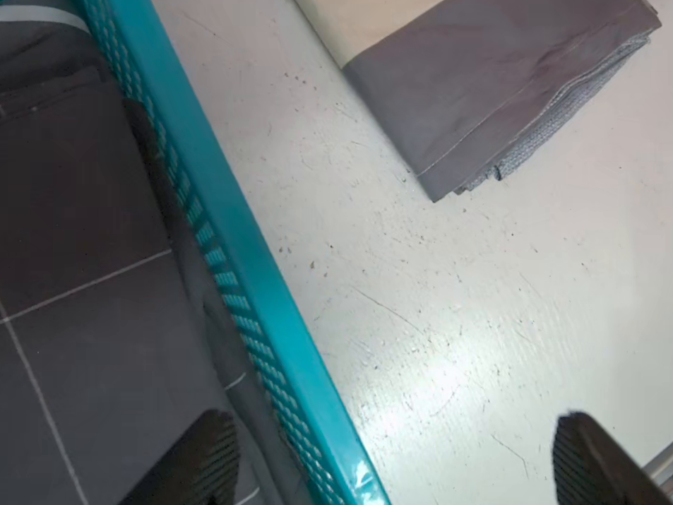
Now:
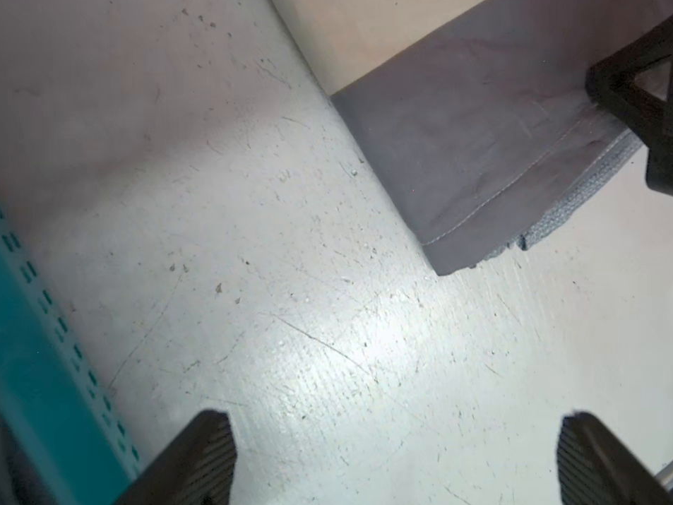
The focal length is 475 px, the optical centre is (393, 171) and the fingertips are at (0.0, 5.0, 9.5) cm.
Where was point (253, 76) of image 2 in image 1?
[316, 99]
